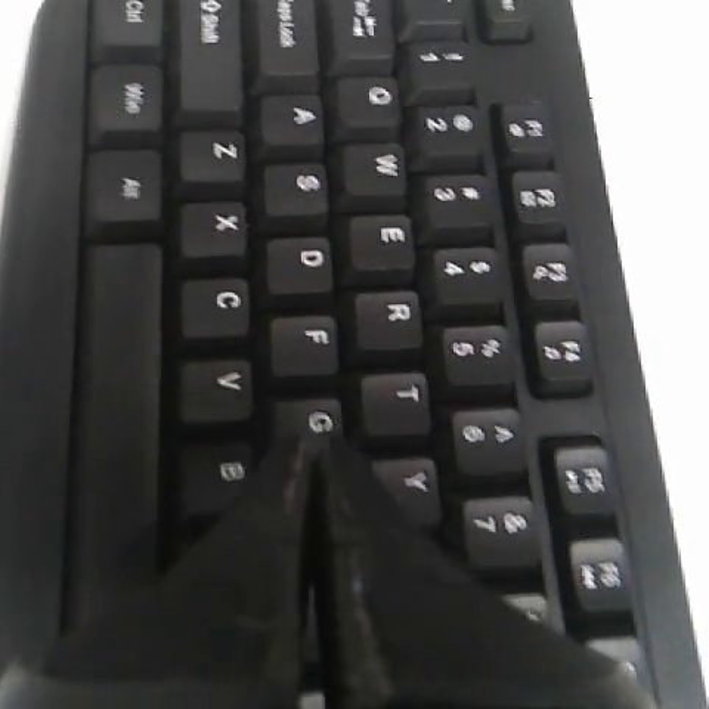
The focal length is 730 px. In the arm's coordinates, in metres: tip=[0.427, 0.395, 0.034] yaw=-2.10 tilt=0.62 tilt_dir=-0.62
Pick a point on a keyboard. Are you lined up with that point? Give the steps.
Keyboard: pixel (321, 251)
Spot straight below the gripper: (300, 526)
Offset right in the image: about 0.004 m
Offset up in the image: about 0.059 m
Image right, in the arm's axes = (cos(yaw), sin(yaw)) = (cos(-2.10), sin(-2.10)) = (-0.505, -0.863)
Image up, in the arm's axes = (-sin(yaw), cos(yaw)) = (0.863, -0.505)
Move = offset right * image right + offset up * image up = 0.004 * (-0.505, -0.863) + 0.059 * (0.863, -0.505) = (0.049, -0.033) m
Target = tip + move = (0.427, 0.395) + (0.049, -0.033) = (0.476, 0.362) m
Distance to move = sqrt(0.049^2 + (-0.033)^2) = 0.059 m
Lined up (within 0.02 m)? 0.059 >= 0.02, so no
